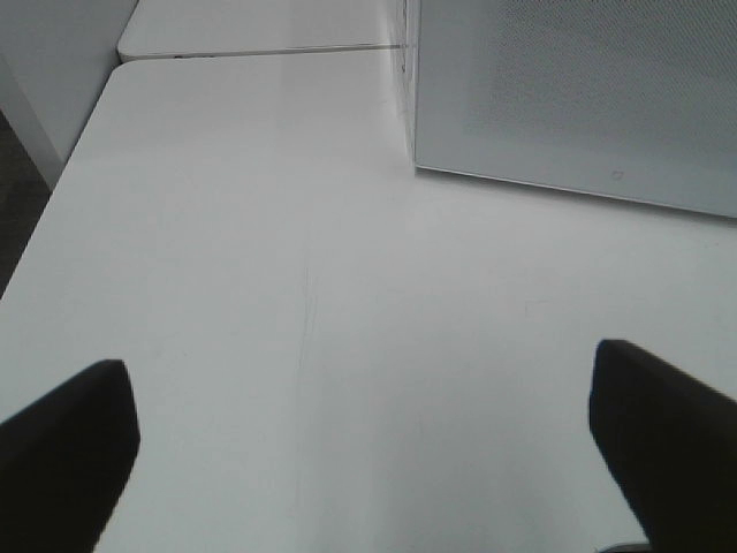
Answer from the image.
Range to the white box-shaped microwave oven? About 16.7 inches.
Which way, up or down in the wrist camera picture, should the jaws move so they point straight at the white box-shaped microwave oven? Up.
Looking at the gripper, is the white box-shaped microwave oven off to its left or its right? Right.
